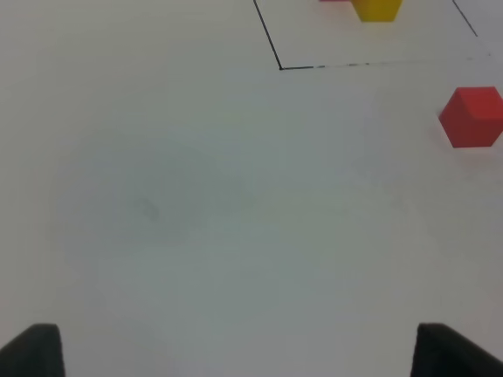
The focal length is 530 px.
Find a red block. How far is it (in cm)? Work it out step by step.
Location: (471, 118)
Opposite edges: (471, 87), (471, 147)
Size in pixels = 147 − 87 = 60 px
Physical size ≈ 5.4 cm
Depth = focal length × physical size / size in pixels = 530 × 5.4 / 60 = 47.7 cm
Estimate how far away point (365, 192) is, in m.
0.450
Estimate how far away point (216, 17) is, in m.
0.567
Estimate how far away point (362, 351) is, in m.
0.368
